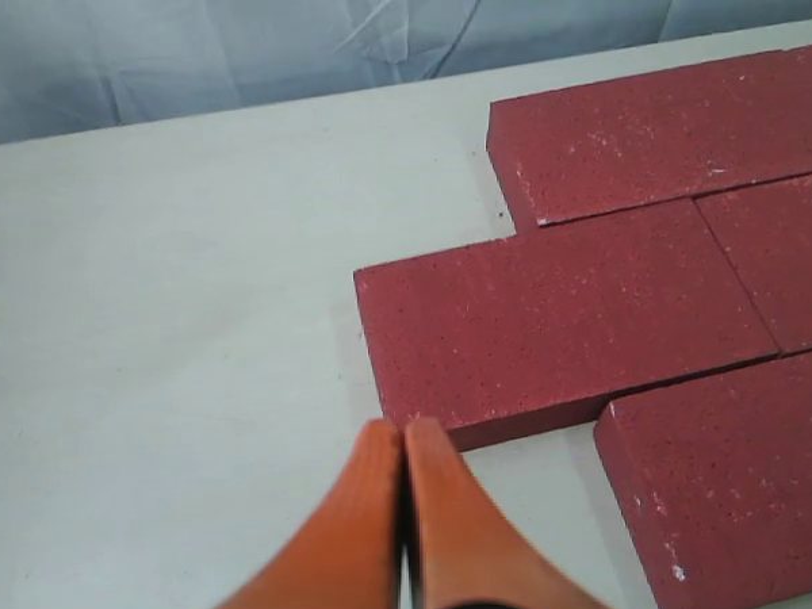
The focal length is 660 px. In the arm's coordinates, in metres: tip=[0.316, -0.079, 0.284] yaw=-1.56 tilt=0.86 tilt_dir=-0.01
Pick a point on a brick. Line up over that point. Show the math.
Brick: at (508, 339)
Where the gripper would land: (385, 603)
Error right in the picture ≈ 0.073 m
Error up in the picture ≈ 0.142 m
Picture right, in the arm's axes = (cos(yaw), sin(yaw)) = (cos(-1.56), sin(-1.56)) = (0.011, -1.000)
Picture up, in the arm's axes = (-sin(yaw), cos(yaw)) = (1.000, 0.011)
Move = error right × picture right + error up × picture up = 0.073 × (0.011, -1.000) + 0.142 × (1.000, 0.011) = (0.143, -0.071) m
New position = tip + move = (0.316, -0.079) + (0.143, -0.071) = (0.459, -0.150) m
Length of the move = √(0.143² + (-0.071)²) = 0.160 m
Lined up before moving (within 0.02 m)? 0.160 ≥ 0.02, so no
